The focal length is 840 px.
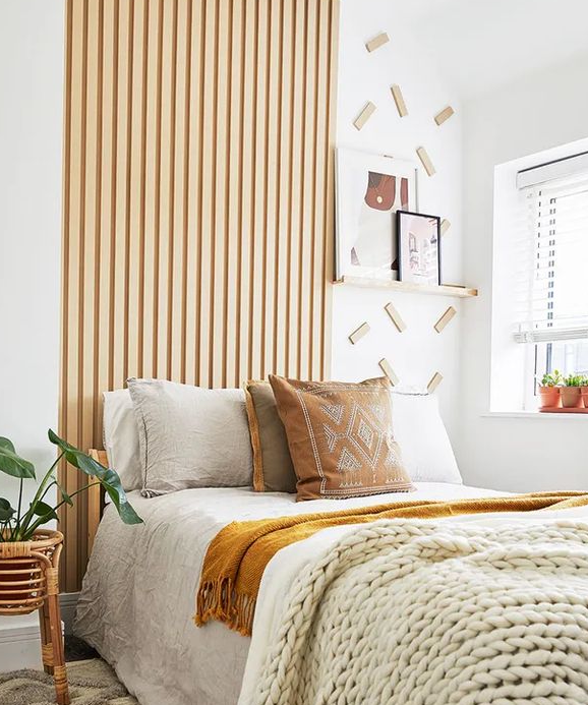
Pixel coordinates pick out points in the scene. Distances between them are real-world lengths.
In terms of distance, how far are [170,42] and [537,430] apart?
215 centimetres

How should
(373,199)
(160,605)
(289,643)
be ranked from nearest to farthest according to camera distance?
(289,643), (160,605), (373,199)

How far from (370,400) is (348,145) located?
1326mm

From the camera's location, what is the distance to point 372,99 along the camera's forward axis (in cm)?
370

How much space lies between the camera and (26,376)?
256cm

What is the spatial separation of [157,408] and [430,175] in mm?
1832

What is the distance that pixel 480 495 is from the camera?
2681 millimetres

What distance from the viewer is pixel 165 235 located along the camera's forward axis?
3144mm

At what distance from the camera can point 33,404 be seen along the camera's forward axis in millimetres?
2560

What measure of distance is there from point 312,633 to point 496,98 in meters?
2.94

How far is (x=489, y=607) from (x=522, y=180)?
116 inches

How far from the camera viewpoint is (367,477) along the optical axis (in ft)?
8.66

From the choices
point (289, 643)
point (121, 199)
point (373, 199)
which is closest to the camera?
point (289, 643)

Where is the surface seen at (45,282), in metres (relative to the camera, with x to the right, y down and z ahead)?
(-0.77, -0.22, 2.59)

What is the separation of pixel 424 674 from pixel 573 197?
9.46ft

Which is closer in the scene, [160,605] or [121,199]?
[160,605]

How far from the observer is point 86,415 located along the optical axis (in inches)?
117

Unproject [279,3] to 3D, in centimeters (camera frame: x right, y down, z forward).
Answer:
(-6, -142, 343)

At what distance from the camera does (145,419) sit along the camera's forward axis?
2.77m

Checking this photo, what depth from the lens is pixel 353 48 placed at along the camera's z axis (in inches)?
144

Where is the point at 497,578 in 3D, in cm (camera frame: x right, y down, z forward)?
(34, 37, 140)

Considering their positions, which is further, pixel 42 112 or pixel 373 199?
pixel 373 199

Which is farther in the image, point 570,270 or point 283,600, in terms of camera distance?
point 570,270
